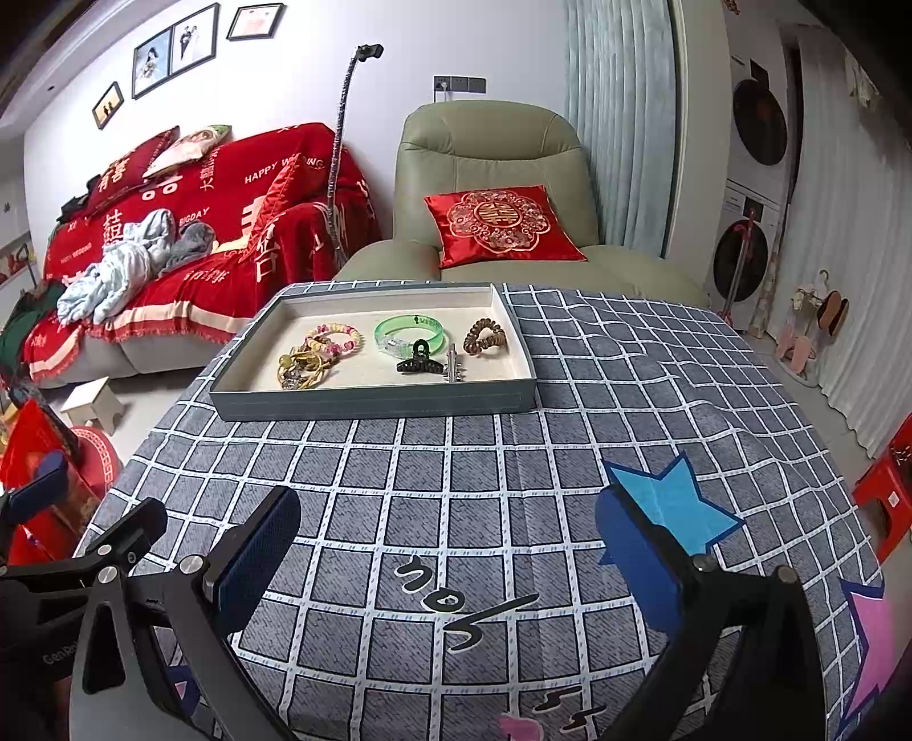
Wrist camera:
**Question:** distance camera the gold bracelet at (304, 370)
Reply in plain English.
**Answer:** Looks like 33.8 centimeters.

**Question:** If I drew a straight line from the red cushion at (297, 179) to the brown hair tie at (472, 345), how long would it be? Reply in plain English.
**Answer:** Roughly 97.8 centimeters in a straight line.

